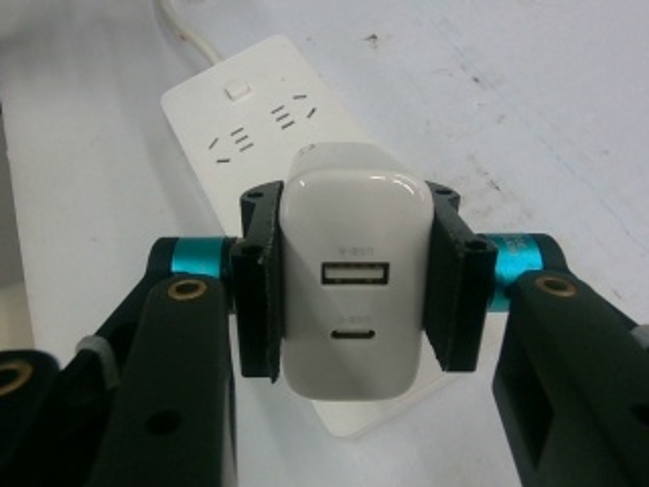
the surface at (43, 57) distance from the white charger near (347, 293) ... 35.6 centimetres
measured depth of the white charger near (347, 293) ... 9.9 centimetres
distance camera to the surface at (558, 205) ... 23.0 centimetres
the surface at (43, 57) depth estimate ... 33.1 centimetres
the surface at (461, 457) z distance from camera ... 18.9 centimetres
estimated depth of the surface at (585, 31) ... 27.5 centimetres
